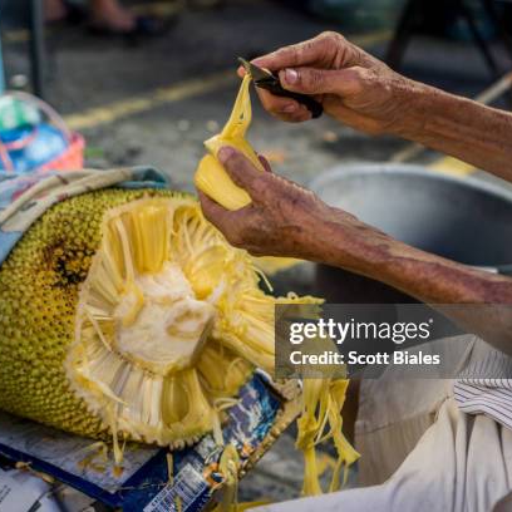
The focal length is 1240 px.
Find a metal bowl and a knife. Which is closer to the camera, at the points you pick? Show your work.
Metal bowl: at (436, 222), depth ≈ 175.9 cm
Knife: at (277, 88), depth ≈ 121.7 cm
Comparison: 121.7 < 175.9
Closer: knife
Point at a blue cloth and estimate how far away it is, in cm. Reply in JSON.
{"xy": [0, 235], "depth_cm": 122.3}
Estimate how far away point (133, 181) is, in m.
1.294
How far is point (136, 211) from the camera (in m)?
1.236
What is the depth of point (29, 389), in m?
1.190
